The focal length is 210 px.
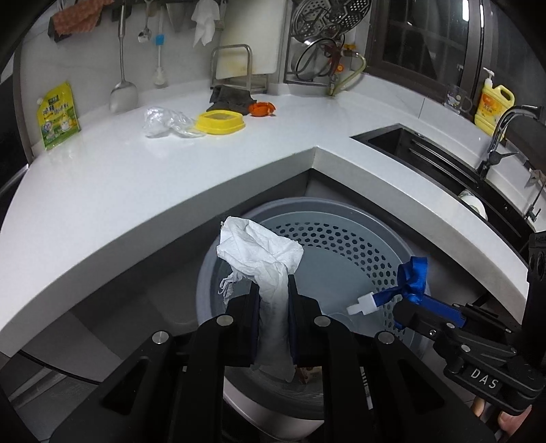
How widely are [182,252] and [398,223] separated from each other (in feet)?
0.909

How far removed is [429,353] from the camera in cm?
15.0

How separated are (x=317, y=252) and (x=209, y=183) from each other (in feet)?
0.738

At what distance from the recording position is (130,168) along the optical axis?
200mm

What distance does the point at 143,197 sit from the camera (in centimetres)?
16.5

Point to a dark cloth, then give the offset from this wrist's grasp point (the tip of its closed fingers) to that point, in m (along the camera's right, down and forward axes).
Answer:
[230,97], offset (-0.087, -0.304, 0.234)

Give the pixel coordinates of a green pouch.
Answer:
[58,114]

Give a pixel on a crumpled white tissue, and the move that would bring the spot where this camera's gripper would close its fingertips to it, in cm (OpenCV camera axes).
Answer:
(263, 252), offset (-0.5, -2.1, -1.0)

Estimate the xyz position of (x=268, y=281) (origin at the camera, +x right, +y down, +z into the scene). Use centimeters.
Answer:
(-0.2, 2.7, 10.3)

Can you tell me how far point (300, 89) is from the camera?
0.598m

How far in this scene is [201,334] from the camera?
0.070m

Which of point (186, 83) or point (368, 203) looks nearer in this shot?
point (368, 203)

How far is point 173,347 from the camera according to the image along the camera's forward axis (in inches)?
2.54

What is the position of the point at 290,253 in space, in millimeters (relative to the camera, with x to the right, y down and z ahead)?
(12, 17, 139)

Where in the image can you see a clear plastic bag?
(164, 121)

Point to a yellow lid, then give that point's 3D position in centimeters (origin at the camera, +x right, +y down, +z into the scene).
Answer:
(220,122), at (-7.5, -15.2, 26.6)

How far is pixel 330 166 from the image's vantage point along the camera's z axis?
0.907ft

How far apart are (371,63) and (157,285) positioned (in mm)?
1067

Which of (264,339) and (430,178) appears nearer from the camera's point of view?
(264,339)

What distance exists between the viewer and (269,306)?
10.2 centimetres

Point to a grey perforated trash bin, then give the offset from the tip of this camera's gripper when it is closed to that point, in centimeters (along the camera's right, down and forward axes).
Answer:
(345, 239), offset (11.2, -1.8, 18.2)

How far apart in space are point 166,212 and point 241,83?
1.899 feet

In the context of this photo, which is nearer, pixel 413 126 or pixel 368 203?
pixel 368 203
